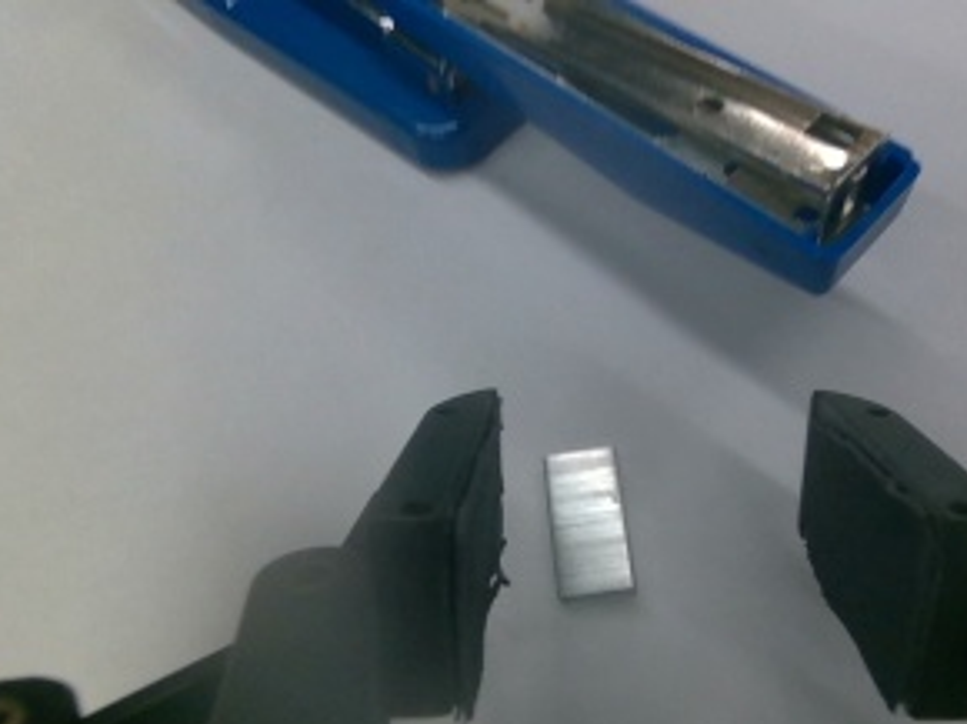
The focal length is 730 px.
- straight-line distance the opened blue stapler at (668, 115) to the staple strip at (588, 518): 7 cm
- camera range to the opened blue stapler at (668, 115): 12 cm
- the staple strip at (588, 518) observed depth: 12 cm
